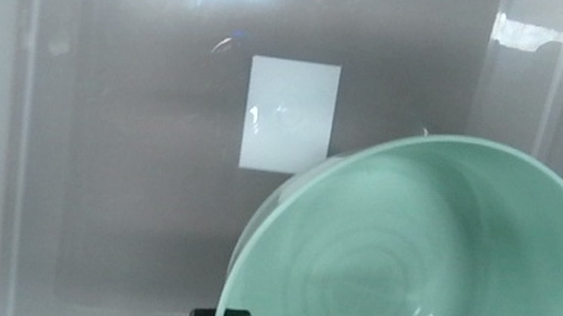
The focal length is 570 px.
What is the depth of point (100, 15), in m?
0.220
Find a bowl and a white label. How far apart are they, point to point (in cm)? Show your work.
Bowl: pixel (440, 297), depth ~ 22.3 cm
White label: pixel (287, 116), depth ~ 22.9 cm
Difference across the image ~ 9.4 cm
Depth difference = 22.9 - 22.3 = 0.6 cm
Distance = sqrt(difference across the image**2 + depth difference**2) = sqrt(9.4**2 + 0.6**2) = 9.4 cm
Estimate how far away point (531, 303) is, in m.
0.194
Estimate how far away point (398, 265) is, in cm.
22.2
